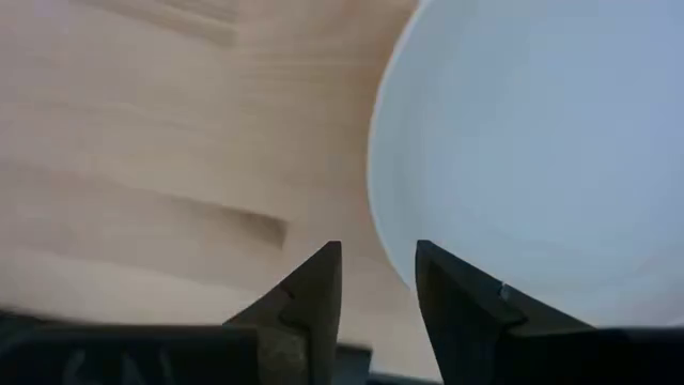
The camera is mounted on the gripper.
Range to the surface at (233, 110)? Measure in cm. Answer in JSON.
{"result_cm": 14}
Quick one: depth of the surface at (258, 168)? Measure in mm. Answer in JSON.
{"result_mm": 150}
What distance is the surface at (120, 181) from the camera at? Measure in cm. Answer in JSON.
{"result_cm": 16}
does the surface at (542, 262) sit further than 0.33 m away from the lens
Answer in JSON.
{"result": false}
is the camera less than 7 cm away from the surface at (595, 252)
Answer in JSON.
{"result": false}
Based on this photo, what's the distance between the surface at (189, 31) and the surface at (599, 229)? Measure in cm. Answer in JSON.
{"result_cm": 19}
